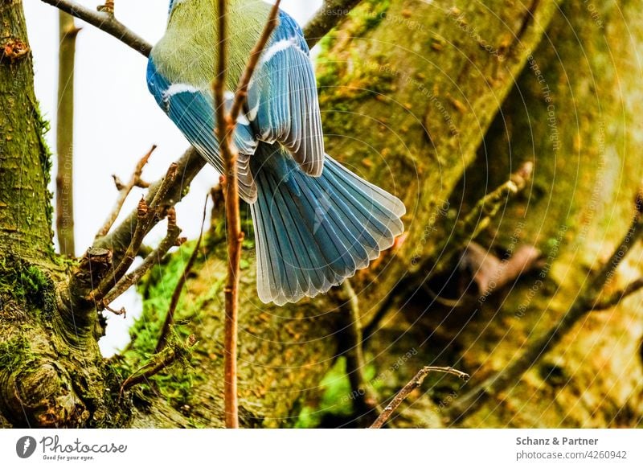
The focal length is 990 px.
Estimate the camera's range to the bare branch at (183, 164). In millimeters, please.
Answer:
~351 mm
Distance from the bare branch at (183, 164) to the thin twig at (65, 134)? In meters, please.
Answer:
~0.042 m
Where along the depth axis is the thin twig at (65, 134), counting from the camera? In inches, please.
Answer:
~13.5 in
